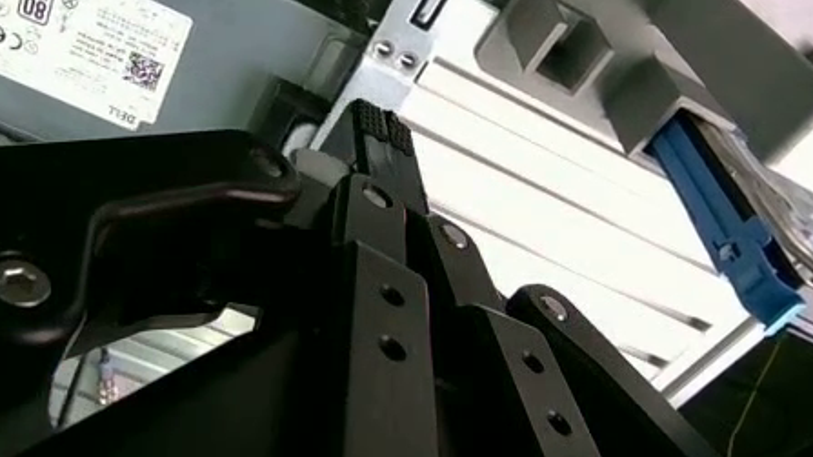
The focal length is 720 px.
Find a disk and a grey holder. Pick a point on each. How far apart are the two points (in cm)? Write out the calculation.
Disk: at (728, 219), depth ≈ 28.0 cm
Grey holder: at (692, 39), depth ≈ 30.9 cm
Offset across the image ≈ 7.7 cm
Depth offset = 30.9 - 28.0 = 2.9 cm
Distance = √(offset across the image² + depth offset²) = √(7.7² + 2.9²) = 8.2 cm
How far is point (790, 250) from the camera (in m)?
0.256
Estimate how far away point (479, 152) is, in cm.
40.2
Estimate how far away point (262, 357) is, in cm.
8.5
